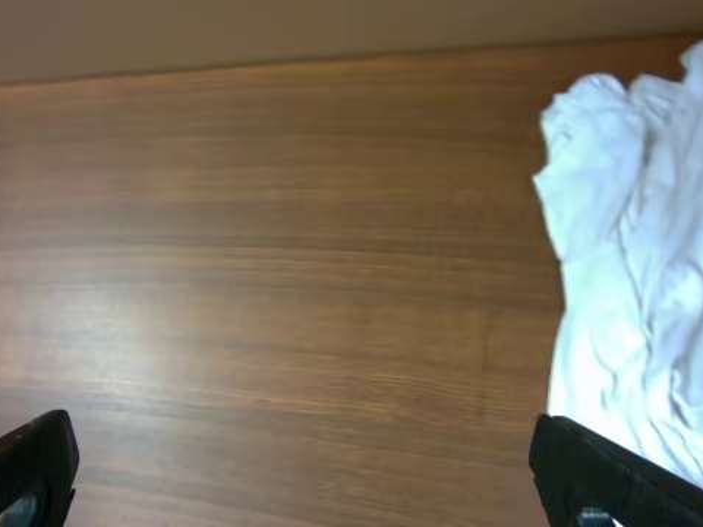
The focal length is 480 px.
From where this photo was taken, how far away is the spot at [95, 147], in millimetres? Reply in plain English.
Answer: Depth: 541 millimeters.
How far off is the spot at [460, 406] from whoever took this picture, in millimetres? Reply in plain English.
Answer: Roughly 398 millimeters from the viewpoint.
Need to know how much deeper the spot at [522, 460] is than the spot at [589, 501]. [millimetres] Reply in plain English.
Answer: Estimated 297 millimeters.
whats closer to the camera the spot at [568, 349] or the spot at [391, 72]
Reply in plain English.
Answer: The spot at [568, 349] sits closer.
